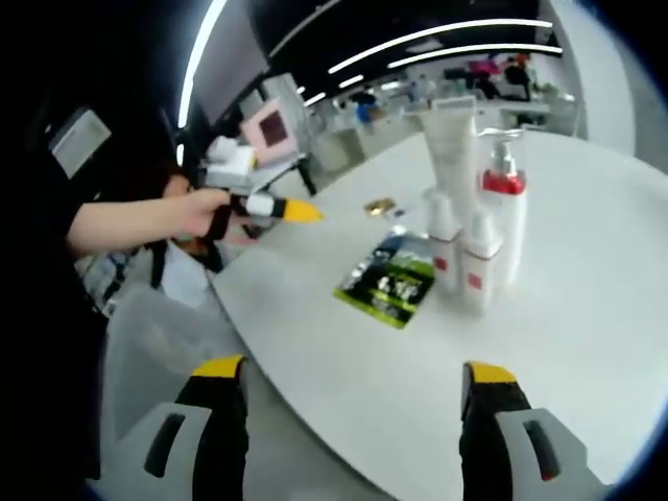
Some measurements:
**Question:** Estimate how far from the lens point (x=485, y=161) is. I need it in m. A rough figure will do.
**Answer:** 0.14

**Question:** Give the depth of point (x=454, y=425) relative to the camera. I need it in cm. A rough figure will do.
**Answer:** 13

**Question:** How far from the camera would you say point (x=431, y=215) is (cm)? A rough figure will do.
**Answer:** 18

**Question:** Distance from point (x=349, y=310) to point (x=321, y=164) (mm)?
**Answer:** 3810

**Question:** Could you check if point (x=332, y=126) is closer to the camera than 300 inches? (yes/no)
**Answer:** yes

